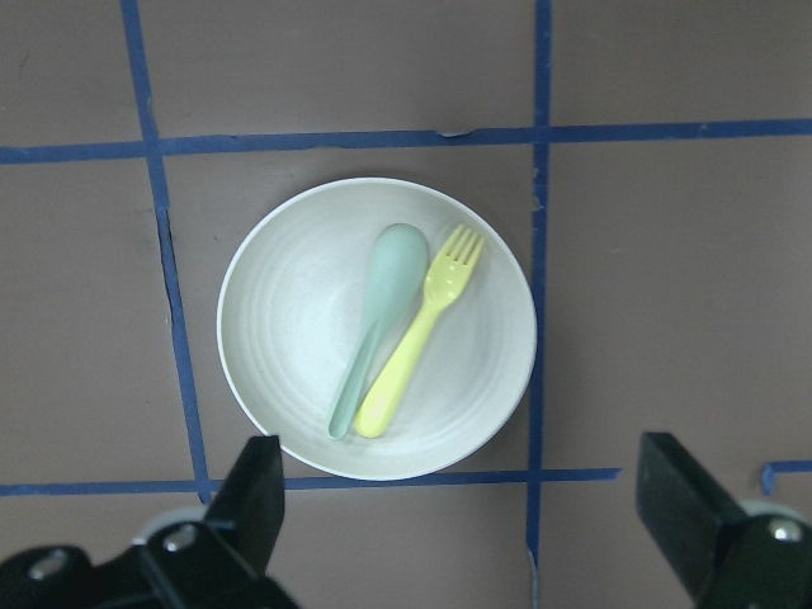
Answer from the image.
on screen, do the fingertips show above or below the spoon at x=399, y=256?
Below.
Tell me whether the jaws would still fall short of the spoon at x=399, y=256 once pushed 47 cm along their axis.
no
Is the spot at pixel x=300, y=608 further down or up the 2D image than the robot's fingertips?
Down.
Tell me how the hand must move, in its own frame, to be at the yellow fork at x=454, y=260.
0.007 m right / 0.020 m up / 0.218 m forward.
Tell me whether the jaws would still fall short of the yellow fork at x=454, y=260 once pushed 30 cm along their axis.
no
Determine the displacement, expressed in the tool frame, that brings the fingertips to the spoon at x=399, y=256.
0.027 m left / 0.023 m up / 0.217 m forward.
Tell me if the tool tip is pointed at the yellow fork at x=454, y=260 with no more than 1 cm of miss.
no
